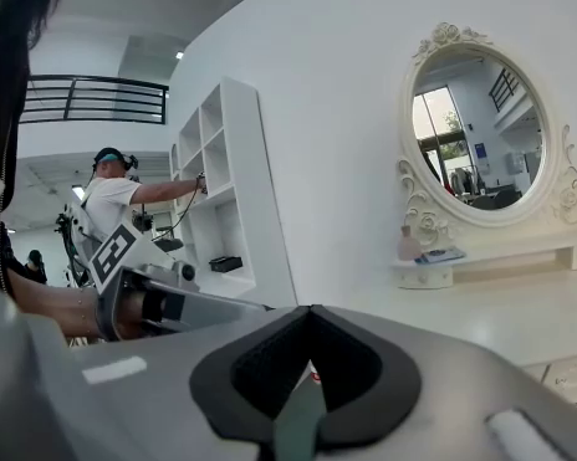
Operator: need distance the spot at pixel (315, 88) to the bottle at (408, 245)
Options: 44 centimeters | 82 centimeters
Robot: 82 centimeters
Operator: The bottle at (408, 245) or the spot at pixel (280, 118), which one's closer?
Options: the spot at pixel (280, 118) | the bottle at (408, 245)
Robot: the bottle at (408, 245)
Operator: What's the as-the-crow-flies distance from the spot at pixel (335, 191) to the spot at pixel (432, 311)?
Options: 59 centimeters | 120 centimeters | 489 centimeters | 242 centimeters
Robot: 59 centimeters
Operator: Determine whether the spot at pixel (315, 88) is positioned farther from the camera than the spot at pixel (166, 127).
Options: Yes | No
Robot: No
